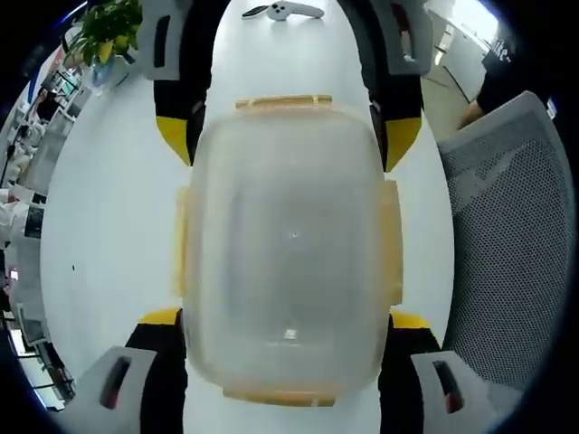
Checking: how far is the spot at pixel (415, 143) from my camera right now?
Around 16.7 centimeters
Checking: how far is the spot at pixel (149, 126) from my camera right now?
Around 21.1 centimeters
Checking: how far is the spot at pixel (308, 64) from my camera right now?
Around 20.2 centimeters
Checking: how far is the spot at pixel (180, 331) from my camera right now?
Around 7.4 centimeters
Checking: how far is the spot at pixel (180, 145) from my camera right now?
Around 8.8 centimeters
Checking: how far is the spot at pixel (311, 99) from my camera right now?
Around 10.2 centimeters
